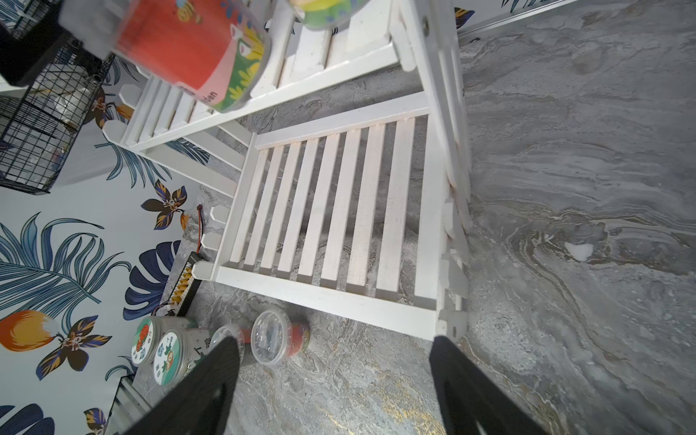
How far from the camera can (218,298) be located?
0.523m

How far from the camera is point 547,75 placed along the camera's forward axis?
0.319 m

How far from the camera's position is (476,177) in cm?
32.7

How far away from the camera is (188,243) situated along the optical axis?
0.649m

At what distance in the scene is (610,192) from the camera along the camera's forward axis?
25.6 centimetres

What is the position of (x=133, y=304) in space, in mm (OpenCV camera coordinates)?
(-532, 223, 635)

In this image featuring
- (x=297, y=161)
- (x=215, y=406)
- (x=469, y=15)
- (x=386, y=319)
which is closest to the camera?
(x=215, y=406)

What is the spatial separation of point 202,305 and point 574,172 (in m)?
0.669

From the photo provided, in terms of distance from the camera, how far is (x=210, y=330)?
481 mm

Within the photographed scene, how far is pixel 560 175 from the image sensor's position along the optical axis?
0.281 meters

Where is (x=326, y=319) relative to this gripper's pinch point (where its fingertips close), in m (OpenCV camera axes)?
(-0.018, 0.104, 0.285)

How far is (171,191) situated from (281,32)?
2.362ft

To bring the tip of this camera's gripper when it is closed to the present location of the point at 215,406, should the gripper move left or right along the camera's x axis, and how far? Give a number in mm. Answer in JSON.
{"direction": "left", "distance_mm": 41}

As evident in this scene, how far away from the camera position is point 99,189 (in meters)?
0.581

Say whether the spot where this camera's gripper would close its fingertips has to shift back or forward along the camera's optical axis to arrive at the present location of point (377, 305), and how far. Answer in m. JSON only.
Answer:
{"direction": "forward", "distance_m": 0.108}

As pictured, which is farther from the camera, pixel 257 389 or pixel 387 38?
pixel 257 389

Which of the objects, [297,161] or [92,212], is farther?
[92,212]

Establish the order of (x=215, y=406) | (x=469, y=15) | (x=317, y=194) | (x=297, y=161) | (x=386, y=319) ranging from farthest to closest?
(x=469, y=15) → (x=297, y=161) → (x=317, y=194) → (x=386, y=319) → (x=215, y=406)

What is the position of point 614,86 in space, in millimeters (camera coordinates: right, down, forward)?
(319, -134, 279)

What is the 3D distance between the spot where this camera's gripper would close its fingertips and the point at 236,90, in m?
0.135

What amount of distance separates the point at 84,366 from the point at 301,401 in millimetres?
567

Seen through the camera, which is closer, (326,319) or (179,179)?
(326,319)

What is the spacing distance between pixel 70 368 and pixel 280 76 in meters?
0.796

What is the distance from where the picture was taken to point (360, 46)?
4.00 inches

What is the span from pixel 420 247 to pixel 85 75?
0.649m

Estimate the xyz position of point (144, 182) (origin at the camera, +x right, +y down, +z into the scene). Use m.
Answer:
(-0.515, -0.074, 0.651)

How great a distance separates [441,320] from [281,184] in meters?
0.239
